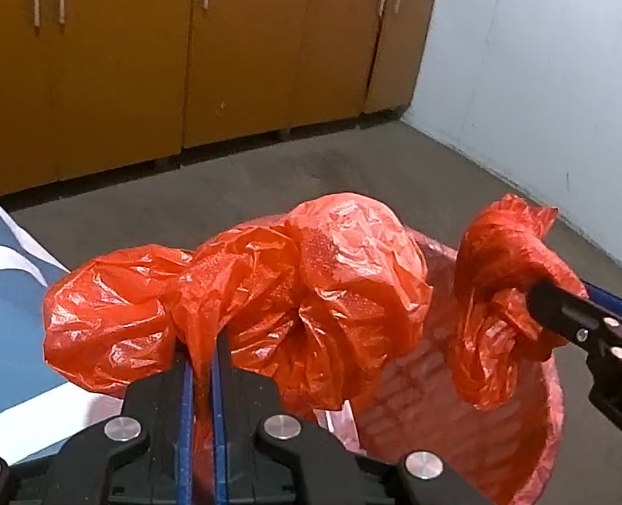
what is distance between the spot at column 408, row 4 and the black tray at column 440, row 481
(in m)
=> black tray not visible
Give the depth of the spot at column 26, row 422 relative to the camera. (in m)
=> 0.169m
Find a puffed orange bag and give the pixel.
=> column 249, row 307
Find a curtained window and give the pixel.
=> not in frame
